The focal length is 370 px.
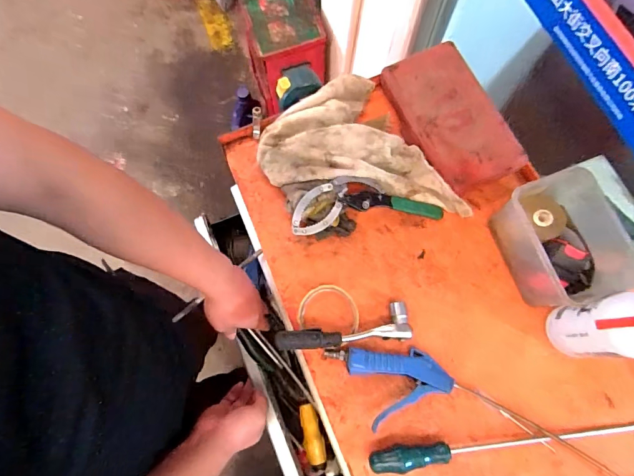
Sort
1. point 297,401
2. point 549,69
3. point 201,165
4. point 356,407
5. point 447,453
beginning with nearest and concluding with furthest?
point 447,453
point 356,407
point 297,401
point 549,69
point 201,165

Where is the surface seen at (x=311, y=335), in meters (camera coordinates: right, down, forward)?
(-0.007, 0.132, 0.490)

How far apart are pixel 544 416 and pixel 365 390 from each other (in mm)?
236

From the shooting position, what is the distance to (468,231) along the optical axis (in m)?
0.566

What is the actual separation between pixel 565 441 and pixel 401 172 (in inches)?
16.57

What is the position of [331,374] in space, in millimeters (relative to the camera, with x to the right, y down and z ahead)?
(20, 193, 513)

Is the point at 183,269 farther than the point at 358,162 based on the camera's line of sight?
No

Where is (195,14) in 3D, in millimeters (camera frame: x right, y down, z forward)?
(-689, -1265, 2132)

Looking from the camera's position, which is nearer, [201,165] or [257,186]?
[257,186]

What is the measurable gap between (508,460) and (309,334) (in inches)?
12.12

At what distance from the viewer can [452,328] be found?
524 millimetres

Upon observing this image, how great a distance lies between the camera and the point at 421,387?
487mm

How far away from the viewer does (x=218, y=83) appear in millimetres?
2041

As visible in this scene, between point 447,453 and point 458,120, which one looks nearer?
point 447,453

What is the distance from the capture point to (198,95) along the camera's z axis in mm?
1984

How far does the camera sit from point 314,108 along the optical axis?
1.958 feet

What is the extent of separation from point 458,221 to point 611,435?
1.123 feet

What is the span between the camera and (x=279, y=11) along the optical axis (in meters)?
1.178

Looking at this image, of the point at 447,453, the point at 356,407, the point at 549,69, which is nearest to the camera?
the point at 447,453

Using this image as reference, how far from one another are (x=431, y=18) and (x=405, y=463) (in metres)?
0.797

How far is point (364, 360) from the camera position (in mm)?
495

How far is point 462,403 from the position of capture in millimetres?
496

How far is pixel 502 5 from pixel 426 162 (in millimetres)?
990
